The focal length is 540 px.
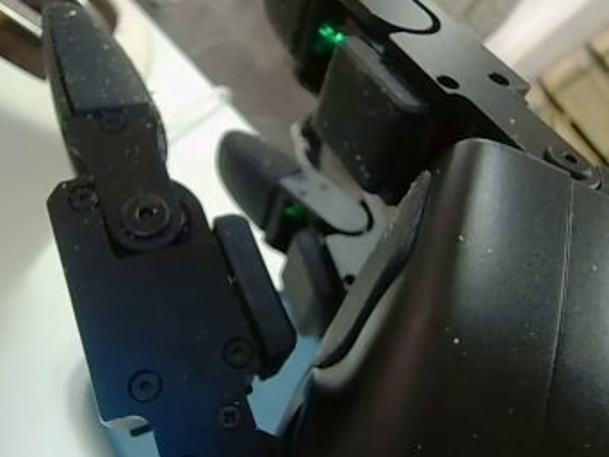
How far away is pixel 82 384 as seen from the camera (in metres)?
0.283

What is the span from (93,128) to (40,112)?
9.1 cm

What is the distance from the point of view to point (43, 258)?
0.317m

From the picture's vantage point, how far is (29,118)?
0.513 ft

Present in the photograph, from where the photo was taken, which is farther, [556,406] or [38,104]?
[38,104]

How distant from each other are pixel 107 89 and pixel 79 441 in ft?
0.769

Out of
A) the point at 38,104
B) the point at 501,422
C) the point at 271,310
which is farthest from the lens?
the point at 38,104

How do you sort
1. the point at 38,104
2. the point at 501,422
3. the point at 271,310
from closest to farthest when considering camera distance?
the point at 501,422 < the point at 271,310 < the point at 38,104

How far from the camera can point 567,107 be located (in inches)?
99.10

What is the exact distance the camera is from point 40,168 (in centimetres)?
17.0

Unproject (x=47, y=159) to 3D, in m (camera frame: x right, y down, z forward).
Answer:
(-0.080, -0.021, 0.167)

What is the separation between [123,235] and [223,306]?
0.056ft

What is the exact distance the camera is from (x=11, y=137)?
0.523 ft

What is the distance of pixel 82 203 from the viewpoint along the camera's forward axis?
0.251ft

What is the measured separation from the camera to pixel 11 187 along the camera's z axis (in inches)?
6.87

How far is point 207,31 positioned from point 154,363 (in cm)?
250.6

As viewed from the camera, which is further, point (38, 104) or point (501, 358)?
point (38, 104)

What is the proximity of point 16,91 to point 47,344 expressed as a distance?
172 millimetres

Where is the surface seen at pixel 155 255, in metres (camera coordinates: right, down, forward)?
(-0.021, 0.004, 0.074)

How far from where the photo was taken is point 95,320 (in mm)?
70

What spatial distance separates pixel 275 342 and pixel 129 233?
0.083 feet

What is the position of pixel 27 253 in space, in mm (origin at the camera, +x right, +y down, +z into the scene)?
(-105, 10, 202)
